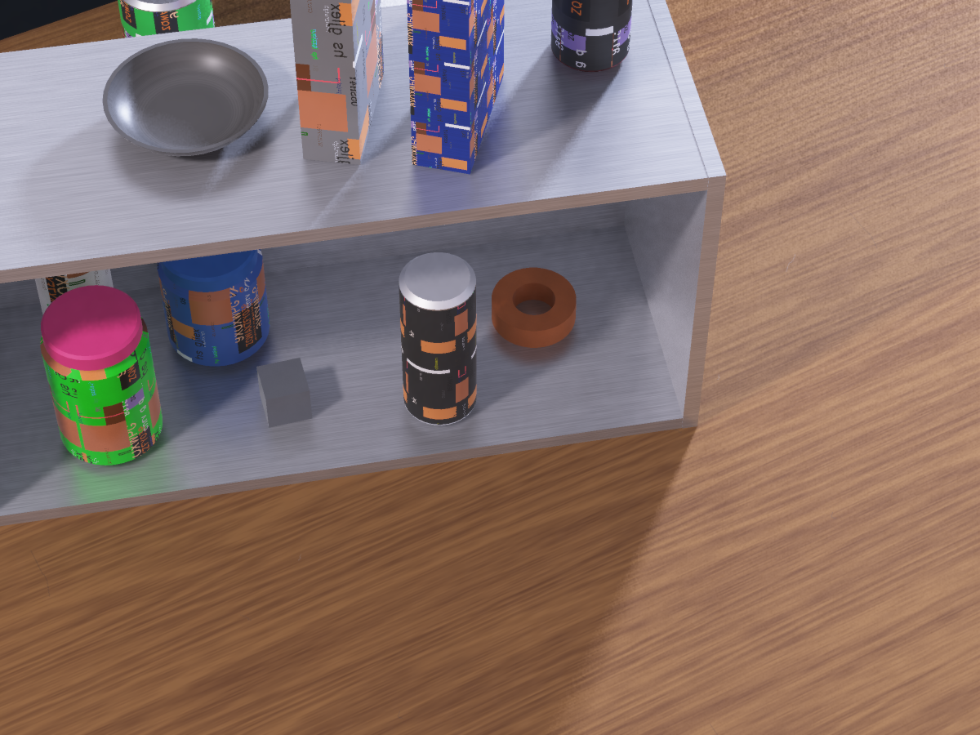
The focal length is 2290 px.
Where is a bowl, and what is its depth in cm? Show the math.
Position in the image: (185, 96)
Edges: (103, 97), (267, 97)
Span in pixels = 267 - 103 = 164 px
Real span ≈ 10.6 cm
Depth = focal length × real span / span in pixels = 2290 × 10.6 / 164 = 148.0 cm
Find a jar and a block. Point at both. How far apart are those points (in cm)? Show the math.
Jar: pixel (100, 375), depth ≈ 155.1 cm
Block: pixel (284, 392), depth ≈ 163.3 cm
Difference in the image plane ≈ 11.8 cm
Depth difference = 163.3 - 155.1 = 8.2 cm
Straight-line distance = √(difference in the image plane² + depth difference²) = √(11.8² + 8.2²) = 14.4 cm
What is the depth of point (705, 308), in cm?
156.8
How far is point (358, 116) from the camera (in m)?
1.44
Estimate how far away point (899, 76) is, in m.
1.91
